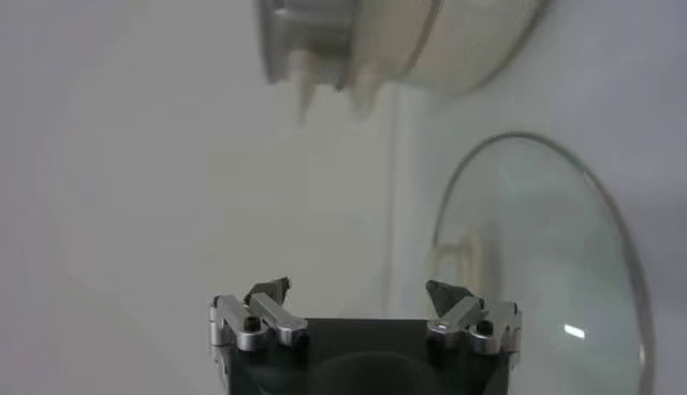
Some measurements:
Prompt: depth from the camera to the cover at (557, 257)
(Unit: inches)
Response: approx. 10.3 in

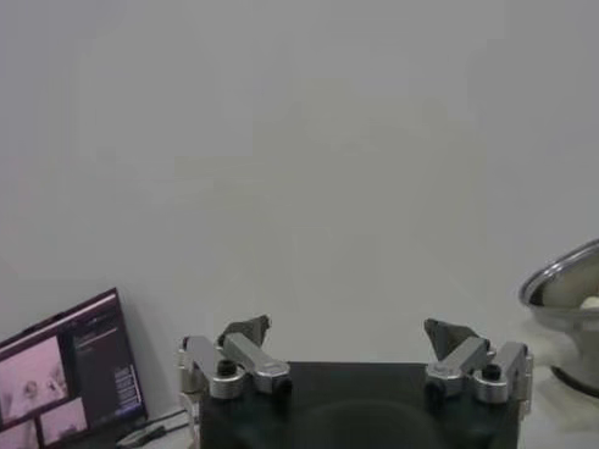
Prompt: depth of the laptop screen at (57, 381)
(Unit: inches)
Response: approx. 34.7 in

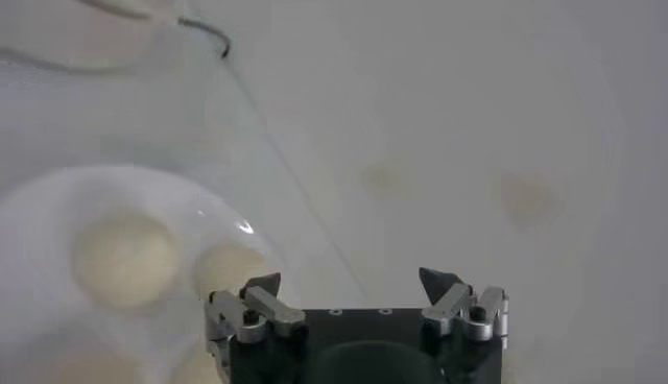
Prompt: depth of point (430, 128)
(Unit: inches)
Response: approx. 21.7 in

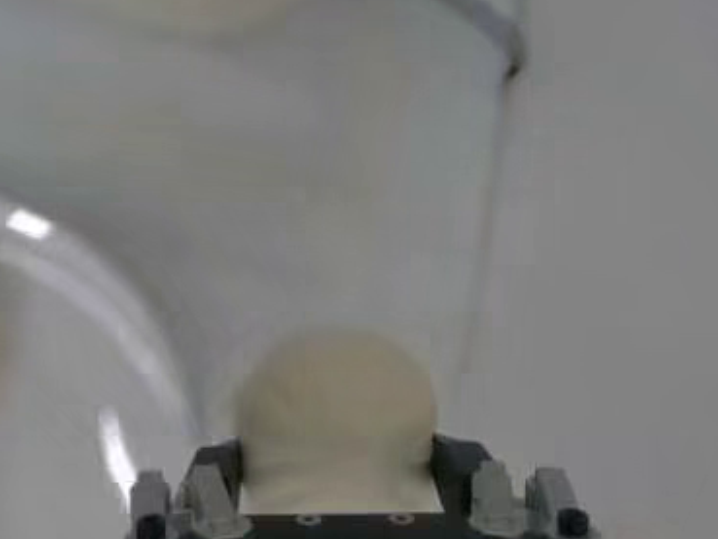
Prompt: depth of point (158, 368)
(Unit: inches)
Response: approx. 14.4 in

